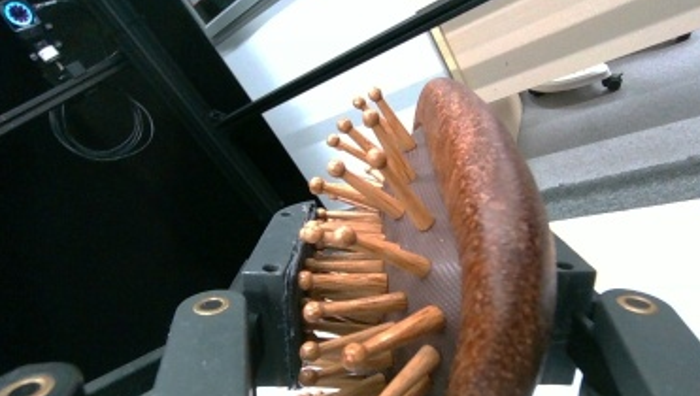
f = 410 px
the point at (40,23) depth value (feet):
4
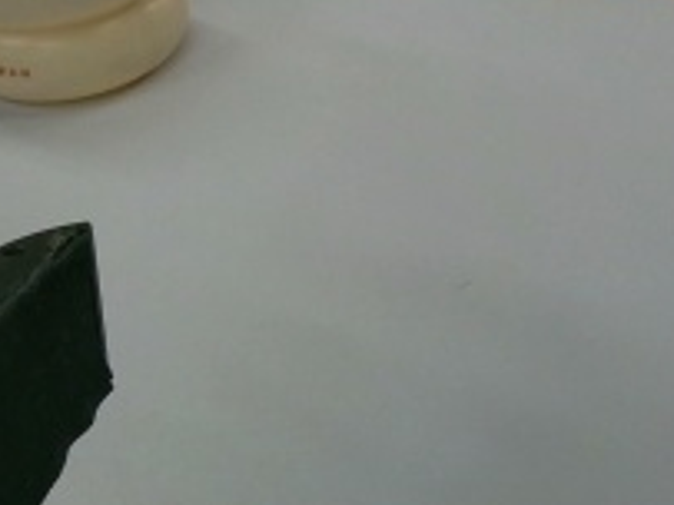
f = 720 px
the point at (177,94) depth value (feet):
1
